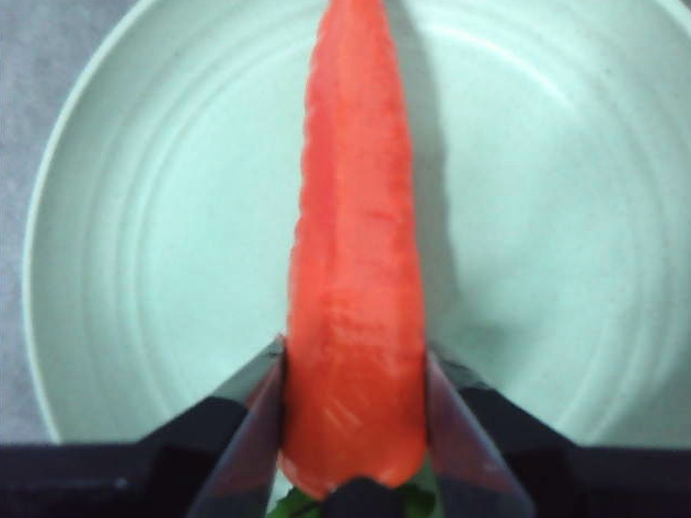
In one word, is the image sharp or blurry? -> Blurry
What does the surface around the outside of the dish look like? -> A mottled grey surface
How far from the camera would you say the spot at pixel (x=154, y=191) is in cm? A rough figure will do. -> 17 centimetres
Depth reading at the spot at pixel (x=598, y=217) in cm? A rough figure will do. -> 13 centimetres
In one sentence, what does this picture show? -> A gripper is holding a long, tapered orange-red object that looks like a carrot over a pale green plate.
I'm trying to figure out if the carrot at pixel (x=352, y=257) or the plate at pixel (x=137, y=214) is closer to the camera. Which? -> the carrot
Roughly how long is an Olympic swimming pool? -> 50 metres
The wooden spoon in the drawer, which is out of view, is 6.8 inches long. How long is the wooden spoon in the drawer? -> 6.8 inches
